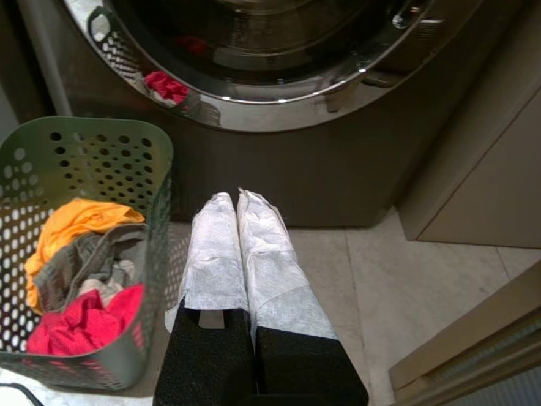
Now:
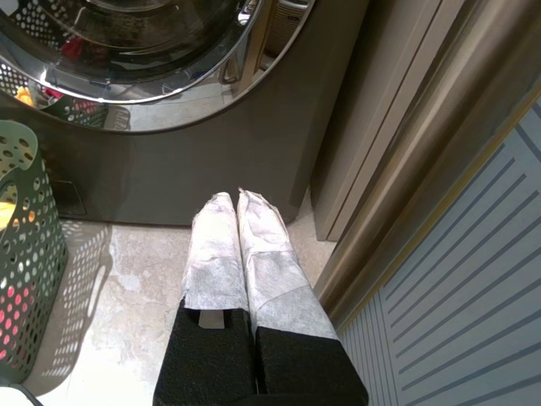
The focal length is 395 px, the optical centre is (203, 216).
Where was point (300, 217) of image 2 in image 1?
[386, 218]
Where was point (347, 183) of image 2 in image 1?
[454, 184]
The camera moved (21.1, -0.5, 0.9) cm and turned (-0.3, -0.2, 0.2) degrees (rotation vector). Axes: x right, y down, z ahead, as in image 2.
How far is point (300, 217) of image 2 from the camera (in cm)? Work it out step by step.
Same point in image 1: (386, 218)
Lens distortion: small
Without the rotation = (386, 218) rotated by (0.3, 0.2, -0.2) degrees = (388, 215)
Parallax in x = 388 − 300 = 88 px
Pixels from centre = 388 − 203 = 185 px
Depth = (focal length × move right − pixels from centre × move ahead) ÷ parallax = (395 × 21.1 − 185 × 0.9) ÷ 88 = (8334.5 − 166.5) ÷ 88 = 8168 ÷ 88 = 92.8 cm
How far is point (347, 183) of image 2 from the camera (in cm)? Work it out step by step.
Same point in image 1: (454, 184)
Lens distortion: small
Without the rotation = (454, 184) rotated by (0.3, 0.2, -0.2) degrees = (456, 181)
Parallax in x = 456 − 347 = 109 px
Pixels from centre = 456 − 203 = 253 px
Depth = (focal length × move right − pixels from centre × move ahead) ÷ parallax = (395 × 21.1 − 253 × 0.9) ÷ 109 = (8334.5 − 227.7) ÷ 109 = 8106.8 ÷ 109 = 74.4 cm
